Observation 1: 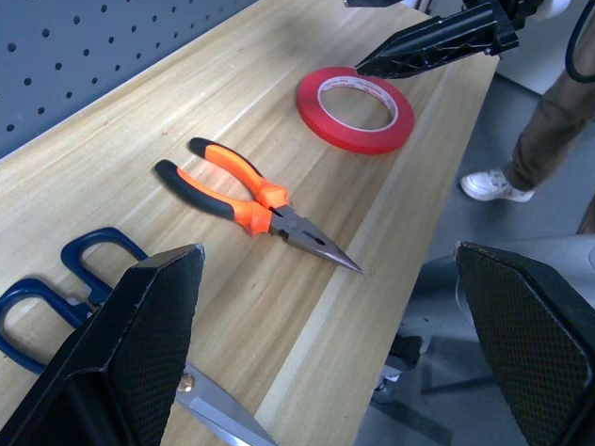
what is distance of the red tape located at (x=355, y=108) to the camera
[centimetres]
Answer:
36.6 cm
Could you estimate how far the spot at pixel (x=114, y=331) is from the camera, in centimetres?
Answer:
6.1 cm
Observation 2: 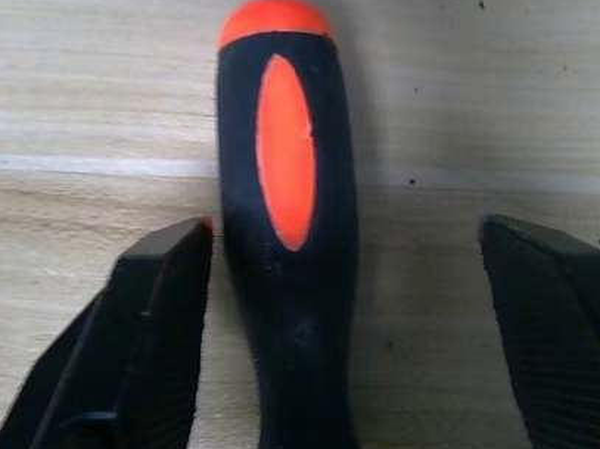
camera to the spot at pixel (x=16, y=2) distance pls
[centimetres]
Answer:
12.5 cm
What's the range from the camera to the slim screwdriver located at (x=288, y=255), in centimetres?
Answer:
9.7 cm
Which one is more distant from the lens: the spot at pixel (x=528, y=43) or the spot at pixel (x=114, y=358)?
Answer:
the spot at pixel (x=528, y=43)
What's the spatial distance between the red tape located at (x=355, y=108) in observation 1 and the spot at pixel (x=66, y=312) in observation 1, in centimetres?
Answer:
29.6 cm
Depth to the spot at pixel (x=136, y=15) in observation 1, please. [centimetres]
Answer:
32.1 cm
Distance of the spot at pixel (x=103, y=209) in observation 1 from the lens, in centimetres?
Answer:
25.1 cm
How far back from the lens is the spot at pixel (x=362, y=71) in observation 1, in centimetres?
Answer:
28.4 cm
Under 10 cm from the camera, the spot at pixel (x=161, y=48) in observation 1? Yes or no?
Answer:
no
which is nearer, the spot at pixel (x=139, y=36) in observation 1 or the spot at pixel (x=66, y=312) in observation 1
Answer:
the spot at pixel (x=66, y=312) in observation 1
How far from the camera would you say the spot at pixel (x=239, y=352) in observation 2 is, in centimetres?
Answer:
11.3 cm
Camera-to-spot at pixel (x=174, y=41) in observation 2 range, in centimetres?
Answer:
12.6 cm
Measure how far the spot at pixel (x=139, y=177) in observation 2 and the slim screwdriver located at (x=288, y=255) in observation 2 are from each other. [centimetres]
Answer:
4.1 cm
